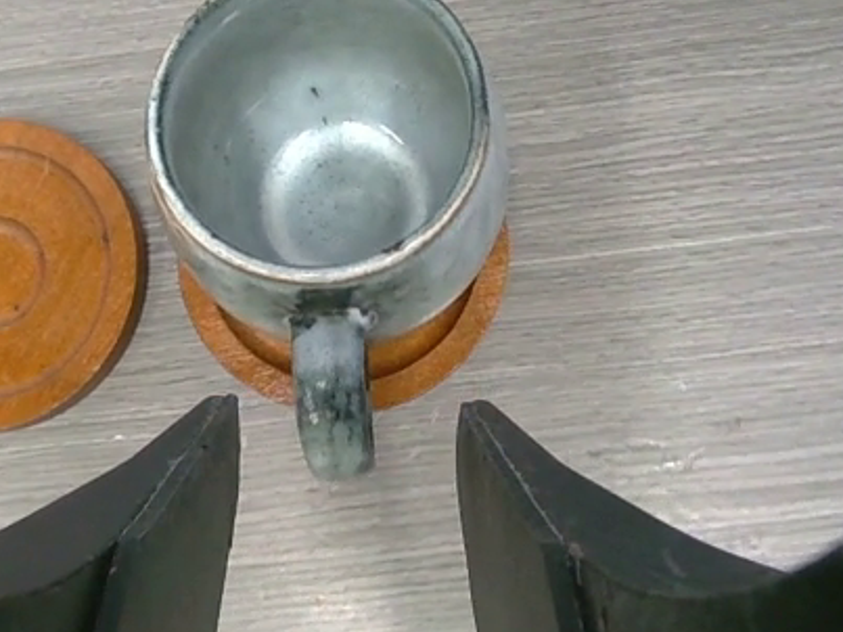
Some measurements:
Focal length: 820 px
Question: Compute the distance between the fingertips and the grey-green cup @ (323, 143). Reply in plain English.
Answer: From the fingertips, the distance to the grey-green cup @ (323, 143) comes to 14cm.

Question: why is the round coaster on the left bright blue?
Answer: it's not blue, it's orange-brown

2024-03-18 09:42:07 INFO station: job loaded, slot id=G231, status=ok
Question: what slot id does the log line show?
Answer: the slot id is G231.

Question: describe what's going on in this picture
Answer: a glazed grey-green mug sits on a round orange-brown coaster, with its handle pointing toward the two dark gripper fingers at the bottom. another similar coaster is partly in view on the left. everything rests on a greyish surface with a wood-grain look.

